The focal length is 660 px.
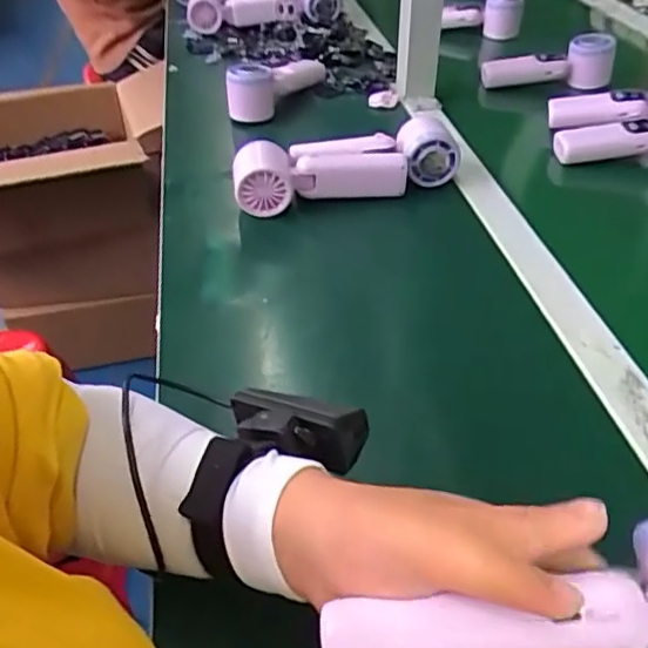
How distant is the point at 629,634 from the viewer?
0.205m

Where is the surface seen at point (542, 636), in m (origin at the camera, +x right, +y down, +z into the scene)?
(0.069, 0.098, 0.207)

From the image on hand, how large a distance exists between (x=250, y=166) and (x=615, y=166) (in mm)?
408

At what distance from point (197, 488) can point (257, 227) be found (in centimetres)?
39.1

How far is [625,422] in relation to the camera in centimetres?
44.2

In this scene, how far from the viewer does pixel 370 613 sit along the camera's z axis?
22.5 centimetres

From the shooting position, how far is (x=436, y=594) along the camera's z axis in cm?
21.9

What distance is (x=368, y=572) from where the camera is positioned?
8.90 inches

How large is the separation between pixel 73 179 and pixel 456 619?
4.333ft

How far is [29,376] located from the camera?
0.319 m

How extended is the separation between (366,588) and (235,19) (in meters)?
1.066

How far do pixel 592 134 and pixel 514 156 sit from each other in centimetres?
34.9

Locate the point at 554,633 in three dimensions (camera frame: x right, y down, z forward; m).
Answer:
(0.072, 0.097, 0.206)

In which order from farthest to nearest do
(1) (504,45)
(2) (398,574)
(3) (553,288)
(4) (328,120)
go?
1. (1) (504,45)
2. (4) (328,120)
3. (3) (553,288)
4. (2) (398,574)

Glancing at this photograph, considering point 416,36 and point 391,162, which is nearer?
point 391,162

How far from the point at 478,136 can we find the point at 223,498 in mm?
852

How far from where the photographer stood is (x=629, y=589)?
20.9 cm

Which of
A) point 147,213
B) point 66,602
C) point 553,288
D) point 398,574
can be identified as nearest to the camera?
point 398,574

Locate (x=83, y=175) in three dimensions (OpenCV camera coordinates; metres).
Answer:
(-0.485, -0.300, 1.331)

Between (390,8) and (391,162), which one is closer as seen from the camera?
(391,162)

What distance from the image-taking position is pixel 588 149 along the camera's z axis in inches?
28.02

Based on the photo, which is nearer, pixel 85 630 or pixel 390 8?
pixel 85 630

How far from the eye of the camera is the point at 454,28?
110.9cm
